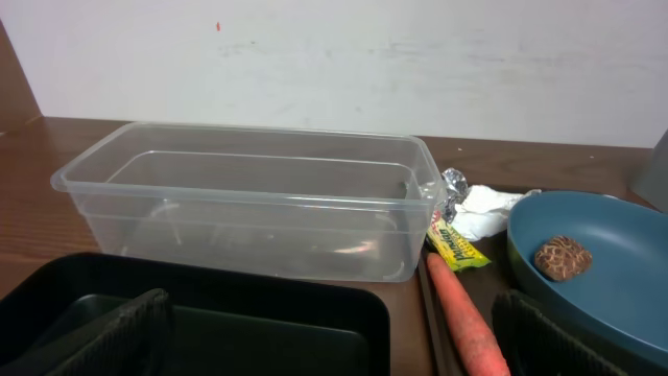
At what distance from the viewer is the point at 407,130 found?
61.3 cm

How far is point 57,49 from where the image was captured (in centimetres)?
55.8

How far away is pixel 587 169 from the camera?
1.747 feet

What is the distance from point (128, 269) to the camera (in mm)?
274

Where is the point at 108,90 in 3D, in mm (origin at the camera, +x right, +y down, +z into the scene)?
(-403, -173, 592)

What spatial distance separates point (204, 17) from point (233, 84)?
0.108m

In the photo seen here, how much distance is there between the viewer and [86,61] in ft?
1.859

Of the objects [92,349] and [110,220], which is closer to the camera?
[92,349]

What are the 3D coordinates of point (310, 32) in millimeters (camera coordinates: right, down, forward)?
(-41, -245, 532)

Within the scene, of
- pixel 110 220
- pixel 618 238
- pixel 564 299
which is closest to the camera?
pixel 564 299

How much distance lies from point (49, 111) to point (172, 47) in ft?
0.929

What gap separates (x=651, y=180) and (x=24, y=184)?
32.90 inches

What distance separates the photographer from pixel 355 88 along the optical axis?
57.6cm

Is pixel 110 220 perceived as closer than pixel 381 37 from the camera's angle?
Yes

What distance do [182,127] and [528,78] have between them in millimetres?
535

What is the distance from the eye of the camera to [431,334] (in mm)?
268

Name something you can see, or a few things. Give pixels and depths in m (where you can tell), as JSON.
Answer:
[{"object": "carrot", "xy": [466, 320], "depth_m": 0.256}, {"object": "clear tub", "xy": [251, 198]}, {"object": "plate", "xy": [595, 260], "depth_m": 0.349}, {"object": "black tray", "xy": [209, 324], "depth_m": 0.270}]

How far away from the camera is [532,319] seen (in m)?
0.080
